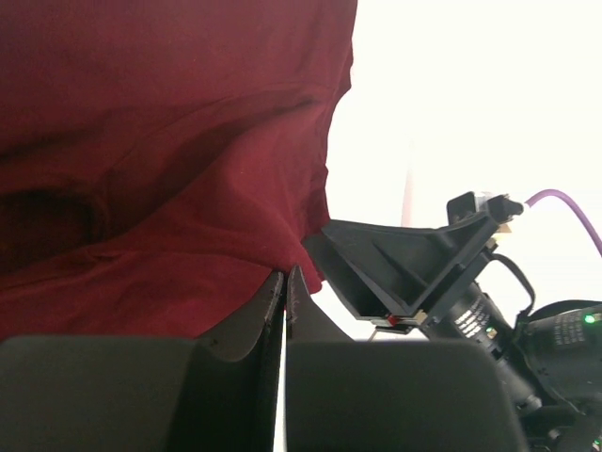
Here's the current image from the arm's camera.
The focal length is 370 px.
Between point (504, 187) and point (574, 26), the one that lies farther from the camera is point (504, 187).
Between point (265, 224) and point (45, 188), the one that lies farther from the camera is point (265, 224).
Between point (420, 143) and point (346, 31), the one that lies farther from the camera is point (420, 143).
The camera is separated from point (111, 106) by six inches.
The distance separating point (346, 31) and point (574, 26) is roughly thirteen inches.
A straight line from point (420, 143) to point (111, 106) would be twenty-one inches long.
